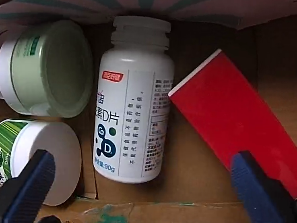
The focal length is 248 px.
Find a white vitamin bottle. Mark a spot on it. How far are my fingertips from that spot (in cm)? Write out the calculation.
Where the fingertips would meet: pixel (140, 149), depth ≈ 12.9 cm
White vitamin bottle: pixel (135, 110), depth ≈ 14.4 cm
Forward = object depth - fingertip depth = 14.4 - 12.9 = 1.5 cm
Right of the fingertips ≈ -0.2 cm
Down from the fingertips ≈ -1.9 cm
Distance = √(forward² + right² + down²) = √(1.5² + (-0.2)² + (-1.9)²) = 2.4 cm
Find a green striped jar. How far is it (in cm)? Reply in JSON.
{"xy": [63, 154], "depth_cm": 18.6}
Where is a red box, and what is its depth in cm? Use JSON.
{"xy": [236, 114], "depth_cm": 12.8}
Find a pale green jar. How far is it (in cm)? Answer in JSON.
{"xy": [48, 70], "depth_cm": 14.8}
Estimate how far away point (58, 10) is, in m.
0.139
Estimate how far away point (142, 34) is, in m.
0.148
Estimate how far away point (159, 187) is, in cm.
18.4
